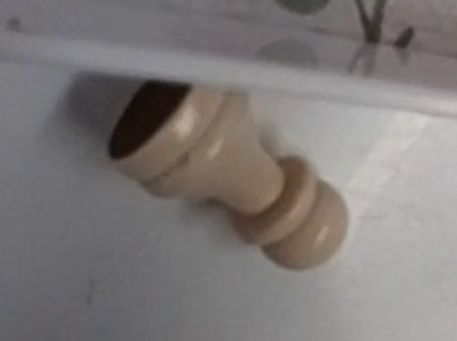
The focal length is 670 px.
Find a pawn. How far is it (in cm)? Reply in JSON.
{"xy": [183, 140], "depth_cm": 6.8}
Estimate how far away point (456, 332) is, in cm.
9.2
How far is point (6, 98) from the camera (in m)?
0.07
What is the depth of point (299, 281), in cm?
8.6
